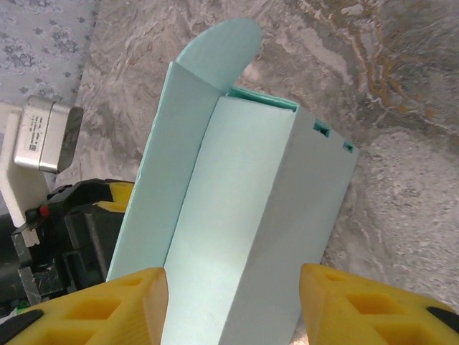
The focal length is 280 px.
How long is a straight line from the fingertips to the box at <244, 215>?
It's 34 mm.

